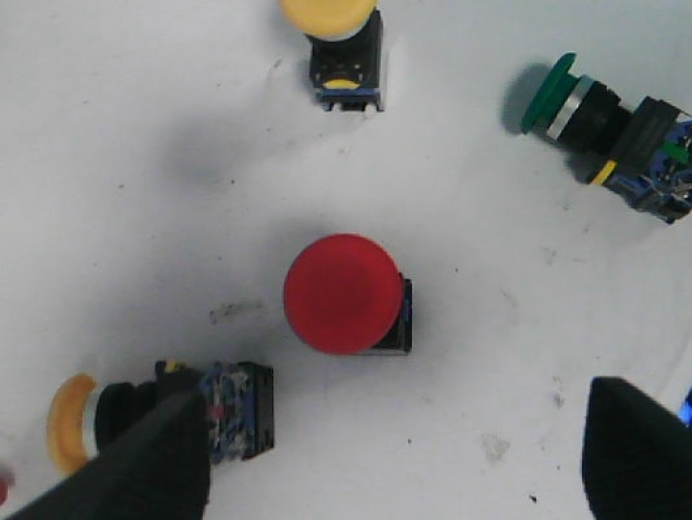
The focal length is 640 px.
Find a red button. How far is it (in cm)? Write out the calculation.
Position in the image: (344, 287)
Opposite edges: (284, 294), (402, 294)
Size in pixels = 402 - 284 = 118 px
Real size ~ 3.7 cm
Distance = focal length * real size / size in pixels = 640 * 3.7 / 118 = 20.1 cm
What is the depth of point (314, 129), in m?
0.29
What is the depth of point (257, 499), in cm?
25.7
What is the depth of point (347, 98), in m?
0.28
